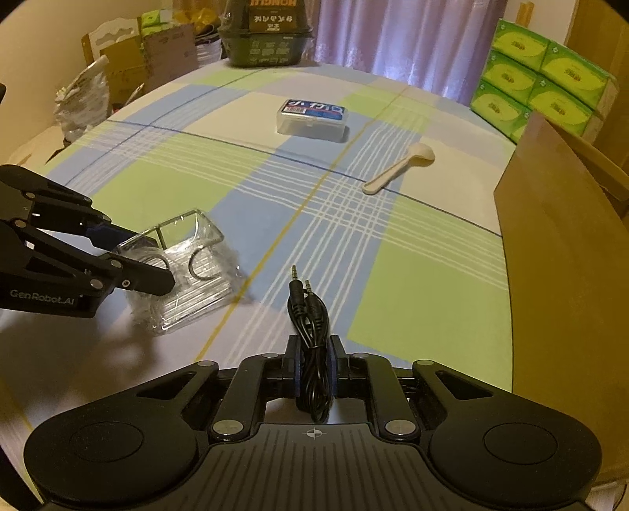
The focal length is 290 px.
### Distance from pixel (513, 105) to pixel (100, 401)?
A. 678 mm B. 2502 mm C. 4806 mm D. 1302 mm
A

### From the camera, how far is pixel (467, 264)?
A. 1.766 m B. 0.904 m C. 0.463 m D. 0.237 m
D

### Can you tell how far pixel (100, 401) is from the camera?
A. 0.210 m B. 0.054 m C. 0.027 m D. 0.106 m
B

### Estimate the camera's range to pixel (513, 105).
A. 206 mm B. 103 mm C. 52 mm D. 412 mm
D

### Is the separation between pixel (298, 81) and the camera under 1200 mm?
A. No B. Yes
B

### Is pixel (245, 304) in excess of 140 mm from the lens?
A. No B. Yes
B

